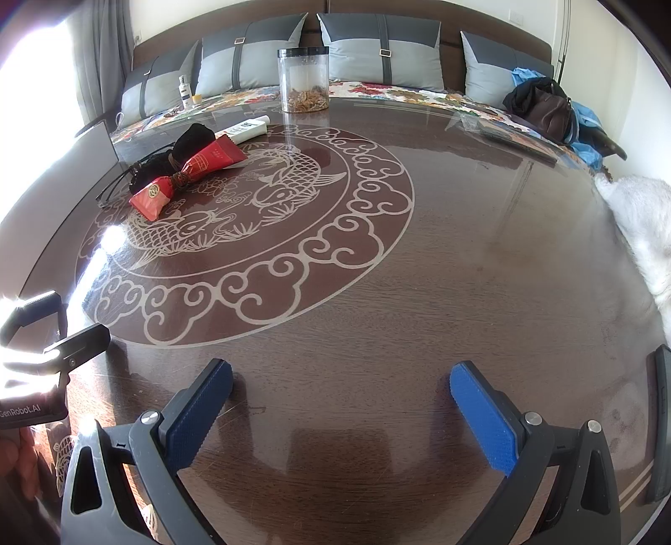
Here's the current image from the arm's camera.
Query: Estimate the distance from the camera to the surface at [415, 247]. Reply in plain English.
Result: About 6.3 inches.
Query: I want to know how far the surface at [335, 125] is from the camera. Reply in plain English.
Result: It's roughly 11.8 inches from the lens.
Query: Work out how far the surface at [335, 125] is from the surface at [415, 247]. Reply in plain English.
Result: Roughly 9.6 inches in a straight line.
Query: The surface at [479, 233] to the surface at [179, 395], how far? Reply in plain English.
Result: roughly 8.1 inches
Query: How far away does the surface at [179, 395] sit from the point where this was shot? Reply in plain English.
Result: Estimated at 3.0 inches.
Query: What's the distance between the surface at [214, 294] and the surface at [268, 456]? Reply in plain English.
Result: ~3.7 inches
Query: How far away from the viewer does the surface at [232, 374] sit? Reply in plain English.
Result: Estimated at 4.3 inches.
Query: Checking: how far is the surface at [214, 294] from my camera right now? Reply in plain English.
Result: Estimated at 5.5 inches.
